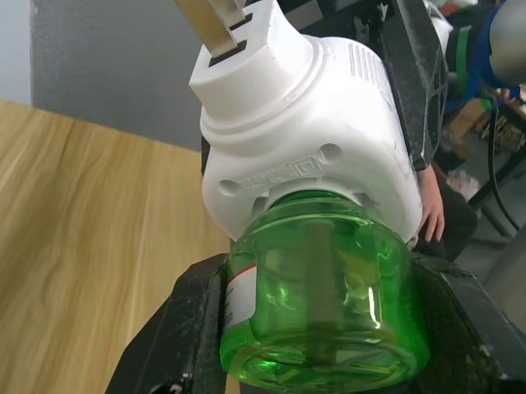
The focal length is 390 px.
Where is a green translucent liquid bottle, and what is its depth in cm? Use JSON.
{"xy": [324, 318], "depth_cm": 6.4}
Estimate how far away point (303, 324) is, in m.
0.064
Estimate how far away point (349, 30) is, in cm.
12.2
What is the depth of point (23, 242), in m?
0.375
